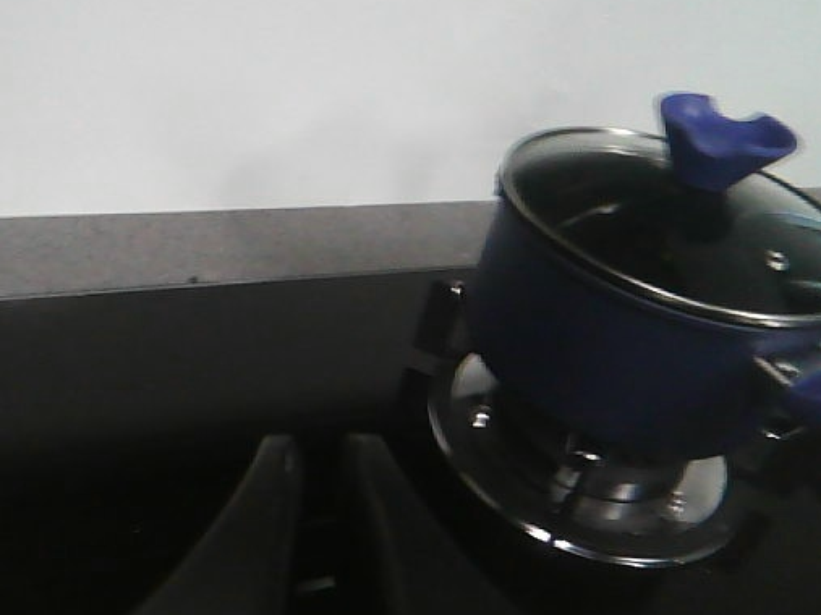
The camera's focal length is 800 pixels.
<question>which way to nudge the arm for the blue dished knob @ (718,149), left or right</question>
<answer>right</answer>
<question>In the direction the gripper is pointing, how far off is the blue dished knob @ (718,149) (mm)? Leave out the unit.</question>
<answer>235</answer>
